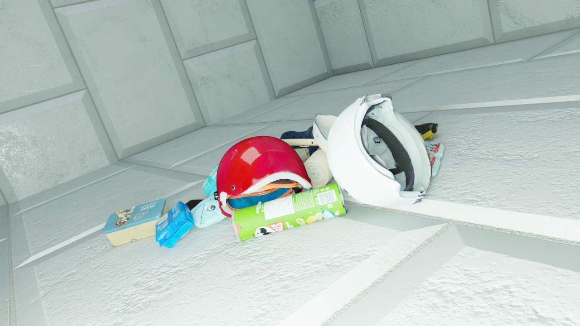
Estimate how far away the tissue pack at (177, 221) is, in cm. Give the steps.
Edge pixels: (157, 242), (190, 209)
Actual size ≈ 11.4 cm
Size in the image = √((190 − 157)² + (242 − 209)²) = 47 px
Focal length ≈ 420 px
Depth = focal length × actual size / size in the image = 420 × 11.4 / 47 = 101.9 cm
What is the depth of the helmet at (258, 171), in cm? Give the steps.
Edge pixels: (216, 194), (303, 162)
Actual size ≈ 20.7 cm
Size in the image = √((303 − 216)² + (194 − 162)²) = 93 px
Depth = focal length × actual size / size in the image = 420 × 20.7 / 93 = 93.5 cm
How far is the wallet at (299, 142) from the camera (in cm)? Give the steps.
Edge pixels: (285, 142), (316, 142)
Actual size ≈ 8.6 cm
Size in the image = 316 − 285 = 31 px
Depth = focal length × actual size / size in the image = 420 × 8.6 / 31 = 116.5 cm
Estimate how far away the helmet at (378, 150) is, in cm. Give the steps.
Edge pixels: (378, 93), (378, 206)
Actual size ≈ 22.7 cm
Size in the image = 206 − 93 = 113 px
Depth = focal length × actual size / size in the image = 420 × 22.7 / 113 = 84.4 cm
